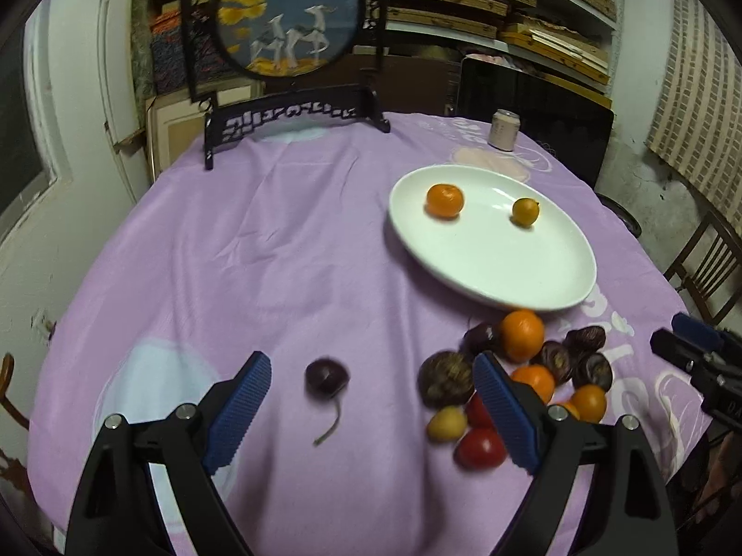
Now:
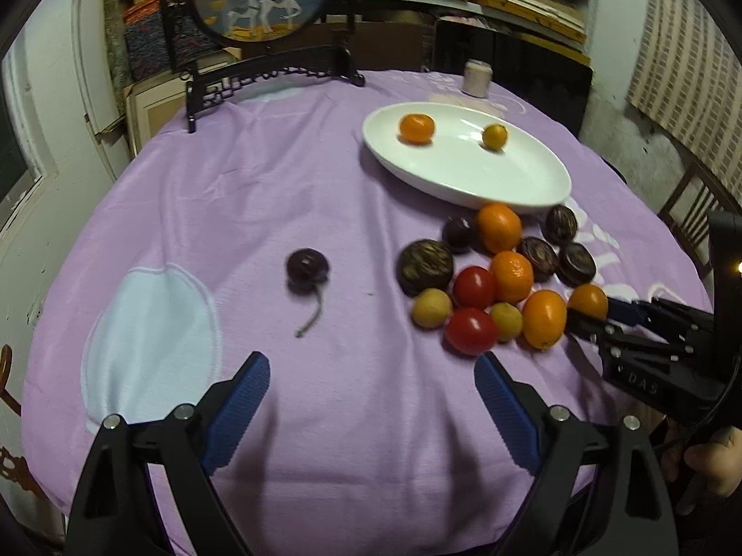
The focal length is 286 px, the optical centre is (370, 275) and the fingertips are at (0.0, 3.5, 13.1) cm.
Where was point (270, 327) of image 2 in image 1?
[287, 430]
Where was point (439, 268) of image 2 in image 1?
[461, 387]
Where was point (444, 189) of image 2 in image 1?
[470, 291]
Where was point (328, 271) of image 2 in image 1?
[347, 380]
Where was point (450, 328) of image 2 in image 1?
[463, 445]
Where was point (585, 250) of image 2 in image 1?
[603, 358]
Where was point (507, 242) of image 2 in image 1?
[529, 353]
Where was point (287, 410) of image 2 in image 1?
[302, 513]
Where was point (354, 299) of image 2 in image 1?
[372, 408]
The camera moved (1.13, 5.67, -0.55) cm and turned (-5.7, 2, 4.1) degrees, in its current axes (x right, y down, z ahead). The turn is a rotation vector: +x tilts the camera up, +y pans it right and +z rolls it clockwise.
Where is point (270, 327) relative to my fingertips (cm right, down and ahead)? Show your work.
Match in image 1: (287, 430)
Lens distortion: too large to triangulate
Estimated depth ≈ 17.5 cm
Right of the camera ≈ -6.5 cm
Down from the camera ≈ 3.3 cm
Offset = (right, down, depth) - fingertips = (-6.5, 3.3, 17.5) - (0.0, 3.5, 13.1) = (-6.5, -0.2, 4.4) cm
Between the fingers? no
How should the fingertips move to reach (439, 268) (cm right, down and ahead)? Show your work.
Match in image 1: (461, 387)
Lens distortion: too large to triangulate
Estimated depth ≈ 18.5 cm
Right of the camera = (x - centre x) × depth / focal length = (439 - 370) × 18.5 / 286 = 4.5 cm
Down from the camera = (y - centre y) × depth / focal length = (268 - 275) × 18.5 / 286 = -0.5 cm
Offset = (right, down, depth) - fingertips = (4.5, -0.5, 18.5) - (0.0, 3.5, 13.1) = (4.5, -4.0, 5.4) cm
Between the fingers? no
